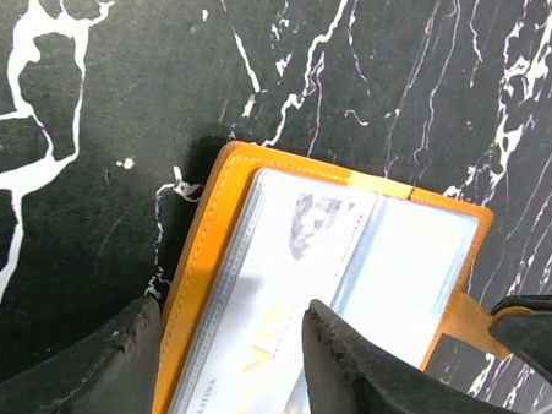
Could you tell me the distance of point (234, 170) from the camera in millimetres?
139

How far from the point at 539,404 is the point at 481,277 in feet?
1.064

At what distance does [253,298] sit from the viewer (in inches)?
6.28

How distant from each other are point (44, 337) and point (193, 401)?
53 millimetres

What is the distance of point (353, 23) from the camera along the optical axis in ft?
0.532

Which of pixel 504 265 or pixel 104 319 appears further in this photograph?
pixel 504 265

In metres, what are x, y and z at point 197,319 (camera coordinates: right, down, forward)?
(-0.023, 0.032, 0.150)

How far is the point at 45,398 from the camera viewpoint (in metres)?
0.071

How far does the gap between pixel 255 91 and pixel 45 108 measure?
5.7cm

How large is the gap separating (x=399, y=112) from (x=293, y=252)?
0.069m

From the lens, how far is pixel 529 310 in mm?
229

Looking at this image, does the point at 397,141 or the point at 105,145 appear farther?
the point at 397,141

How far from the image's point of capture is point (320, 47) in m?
0.156

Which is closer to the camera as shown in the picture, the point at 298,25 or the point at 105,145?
the point at 105,145

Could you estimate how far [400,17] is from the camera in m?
0.176

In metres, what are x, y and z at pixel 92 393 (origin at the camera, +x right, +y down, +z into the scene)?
(-0.028, 0.028, 0.076)

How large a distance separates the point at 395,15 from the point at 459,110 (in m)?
0.065

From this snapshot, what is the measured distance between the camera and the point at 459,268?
24.0 centimetres

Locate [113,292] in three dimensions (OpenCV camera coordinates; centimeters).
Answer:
(-4.3, 2.2, 13.6)

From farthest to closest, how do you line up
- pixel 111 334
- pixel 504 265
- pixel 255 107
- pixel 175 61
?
pixel 504 265 → pixel 255 107 → pixel 175 61 → pixel 111 334

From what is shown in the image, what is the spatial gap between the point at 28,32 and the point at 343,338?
0.086m

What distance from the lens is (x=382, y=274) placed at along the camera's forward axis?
202 millimetres

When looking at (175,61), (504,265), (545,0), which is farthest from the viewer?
(504,265)
